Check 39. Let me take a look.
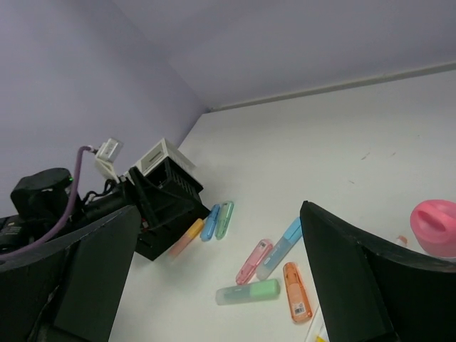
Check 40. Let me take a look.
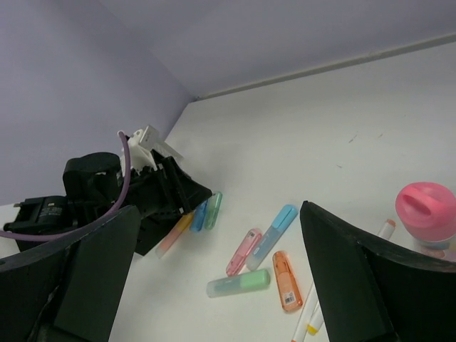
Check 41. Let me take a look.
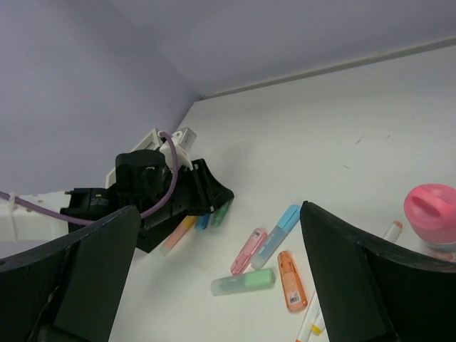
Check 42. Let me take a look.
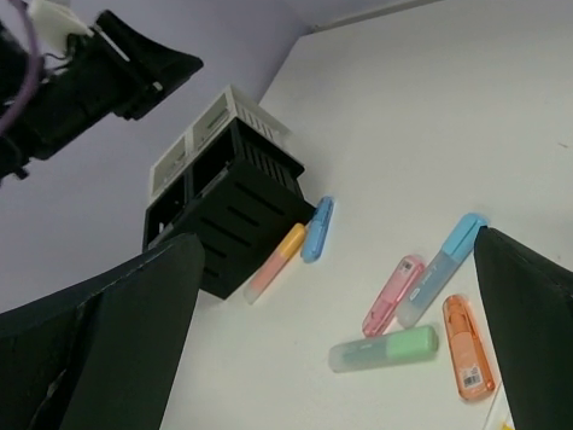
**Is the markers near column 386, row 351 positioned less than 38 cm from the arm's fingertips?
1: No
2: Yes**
2

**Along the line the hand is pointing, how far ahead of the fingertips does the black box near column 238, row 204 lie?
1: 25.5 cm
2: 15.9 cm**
1

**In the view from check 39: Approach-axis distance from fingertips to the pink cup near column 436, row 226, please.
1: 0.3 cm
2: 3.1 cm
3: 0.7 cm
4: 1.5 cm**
2

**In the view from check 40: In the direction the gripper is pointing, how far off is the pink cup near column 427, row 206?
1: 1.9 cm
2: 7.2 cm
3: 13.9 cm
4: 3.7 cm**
4

